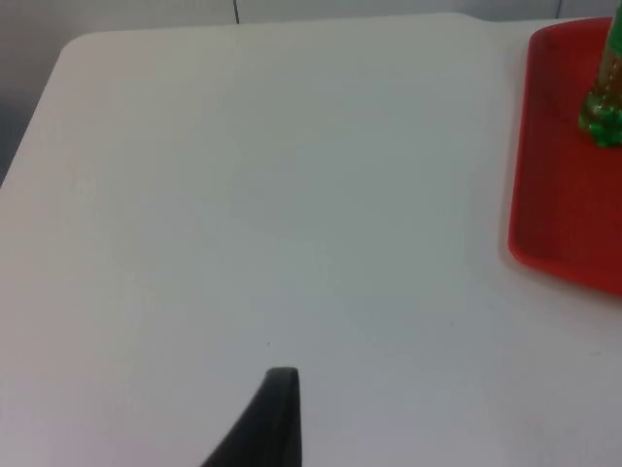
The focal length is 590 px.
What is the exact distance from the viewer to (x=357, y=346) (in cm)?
44.5

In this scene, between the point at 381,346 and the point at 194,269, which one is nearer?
the point at 381,346

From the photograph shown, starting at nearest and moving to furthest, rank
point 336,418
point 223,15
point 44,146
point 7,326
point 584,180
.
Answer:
point 336,418
point 7,326
point 584,180
point 44,146
point 223,15

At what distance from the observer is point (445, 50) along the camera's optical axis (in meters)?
0.684

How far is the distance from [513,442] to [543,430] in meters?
0.023

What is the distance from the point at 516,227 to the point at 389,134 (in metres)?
0.166

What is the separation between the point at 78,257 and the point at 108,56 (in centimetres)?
30.6

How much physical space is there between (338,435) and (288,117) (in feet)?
1.128

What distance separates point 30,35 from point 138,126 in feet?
0.841

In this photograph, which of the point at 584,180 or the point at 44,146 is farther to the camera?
the point at 44,146

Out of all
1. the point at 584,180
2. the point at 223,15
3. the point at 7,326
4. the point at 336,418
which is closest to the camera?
the point at 336,418

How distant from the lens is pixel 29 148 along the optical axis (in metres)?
0.611

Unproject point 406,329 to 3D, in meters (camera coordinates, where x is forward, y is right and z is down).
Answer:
(0.452, 0.070, 0.065)

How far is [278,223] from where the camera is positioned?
0.528m

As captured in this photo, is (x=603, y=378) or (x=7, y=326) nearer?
(x=603, y=378)

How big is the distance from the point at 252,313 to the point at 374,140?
228 mm

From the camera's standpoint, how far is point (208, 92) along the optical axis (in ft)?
2.150

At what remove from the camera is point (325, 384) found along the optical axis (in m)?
0.427

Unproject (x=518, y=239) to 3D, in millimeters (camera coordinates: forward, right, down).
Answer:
(489, 166, -4)

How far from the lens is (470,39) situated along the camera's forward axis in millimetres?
695

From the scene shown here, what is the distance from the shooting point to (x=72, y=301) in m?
0.486

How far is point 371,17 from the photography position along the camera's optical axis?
2.417 ft

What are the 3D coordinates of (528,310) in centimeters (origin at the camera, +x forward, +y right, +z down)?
(45.8, 16.3, 5.1)
